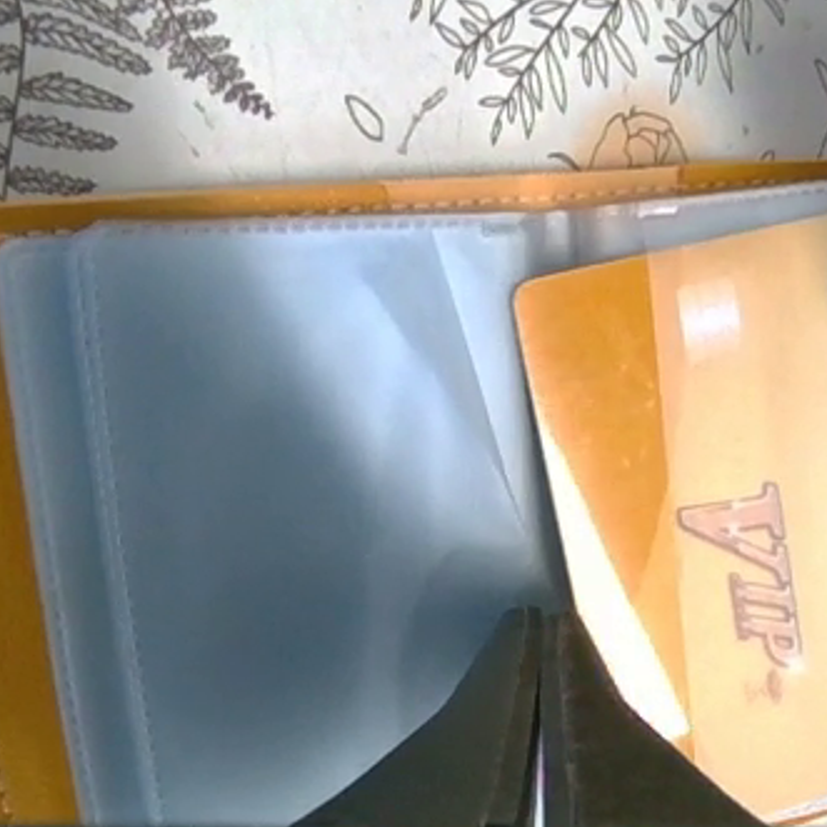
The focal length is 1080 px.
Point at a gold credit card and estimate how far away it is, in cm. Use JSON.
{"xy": [713, 353], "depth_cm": 14.5}
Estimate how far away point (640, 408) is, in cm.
14.4
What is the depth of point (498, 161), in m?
0.144
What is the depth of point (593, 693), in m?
0.109
